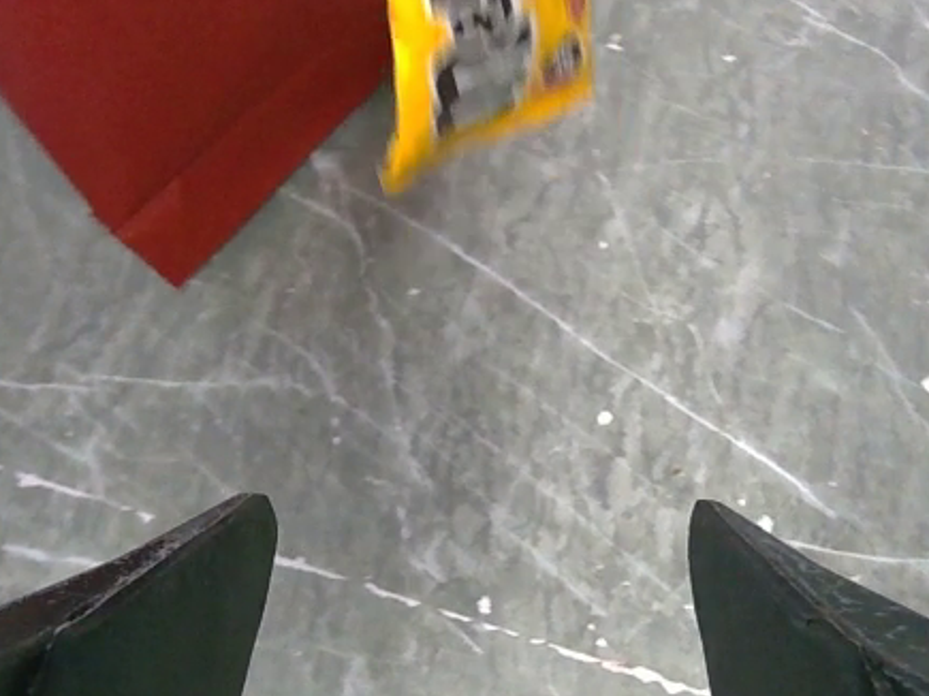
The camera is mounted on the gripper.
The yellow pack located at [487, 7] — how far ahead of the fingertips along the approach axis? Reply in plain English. Moving straight along its axis, the tool tip reaches the level of the yellow pack located at [487, 7] after 10.3 cm.
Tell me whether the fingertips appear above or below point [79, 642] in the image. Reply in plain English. In the image, the fingertips are above point [79, 642].
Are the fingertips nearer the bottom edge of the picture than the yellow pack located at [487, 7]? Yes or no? Yes.
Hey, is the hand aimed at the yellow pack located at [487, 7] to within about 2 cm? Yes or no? No.
